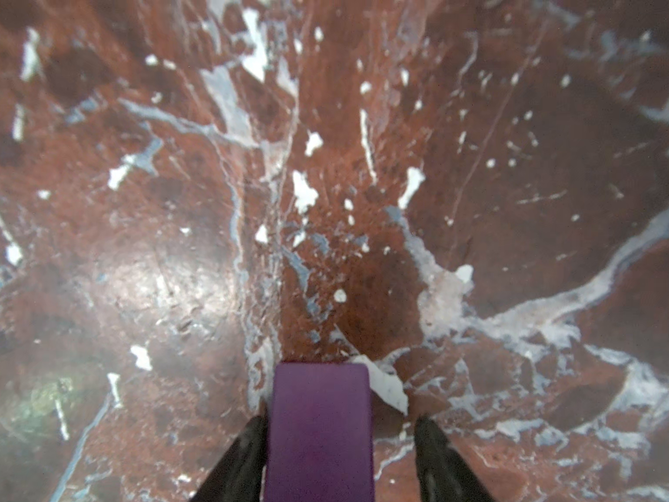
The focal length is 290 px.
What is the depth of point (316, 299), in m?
0.09
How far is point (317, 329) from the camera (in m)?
0.09
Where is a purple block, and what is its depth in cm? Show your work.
Pixel: (320, 462)
Edges: (268, 442), (372, 442)
Size in pixels = 372 - 268 = 104 px
Physical size ~ 2.9 cm
Depth = focal length * physical size / size in pixels = 290 * 2.9 / 104 = 8.1 cm
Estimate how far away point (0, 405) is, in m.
0.09
